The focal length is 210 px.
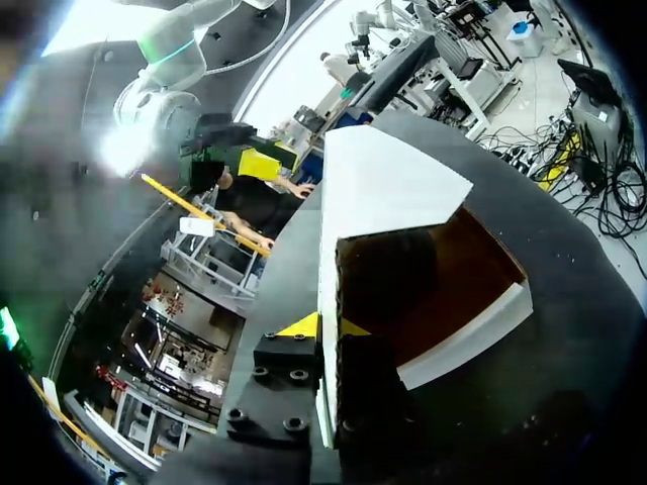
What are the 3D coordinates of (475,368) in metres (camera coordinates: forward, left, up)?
(0.076, -0.079, -0.069)

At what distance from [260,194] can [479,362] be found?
1.668 m

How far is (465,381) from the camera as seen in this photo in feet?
0.249

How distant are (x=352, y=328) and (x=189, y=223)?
4.282 ft

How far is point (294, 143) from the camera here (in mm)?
4555

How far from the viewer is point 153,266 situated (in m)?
2.641

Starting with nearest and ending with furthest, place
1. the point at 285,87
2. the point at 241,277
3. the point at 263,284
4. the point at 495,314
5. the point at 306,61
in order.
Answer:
the point at 495,314 < the point at 263,284 < the point at 241,277 < the point at 306,61 < the point at 285,87

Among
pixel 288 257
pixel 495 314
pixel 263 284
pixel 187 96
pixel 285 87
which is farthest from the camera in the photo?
pixel 285 87

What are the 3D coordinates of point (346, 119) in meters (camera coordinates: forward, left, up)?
(3.938, -0.434, 2.448)

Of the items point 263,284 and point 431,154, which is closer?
point 431,154

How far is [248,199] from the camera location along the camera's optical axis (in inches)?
61.05

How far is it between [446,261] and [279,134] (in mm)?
5051

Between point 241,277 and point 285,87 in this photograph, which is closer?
point 241,277

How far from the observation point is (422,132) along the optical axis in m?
0.268

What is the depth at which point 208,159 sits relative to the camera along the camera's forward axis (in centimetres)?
19.8

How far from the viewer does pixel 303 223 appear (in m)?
0.582

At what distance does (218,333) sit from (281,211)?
335.6cm

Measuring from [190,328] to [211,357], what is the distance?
1253mm

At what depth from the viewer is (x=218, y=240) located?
3.270 meters

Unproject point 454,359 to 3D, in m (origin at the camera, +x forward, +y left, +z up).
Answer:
(0.089, -0.072, -0.068)

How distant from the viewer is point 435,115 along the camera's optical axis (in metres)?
1.547

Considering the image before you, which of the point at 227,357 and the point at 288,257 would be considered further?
the point at 227,357
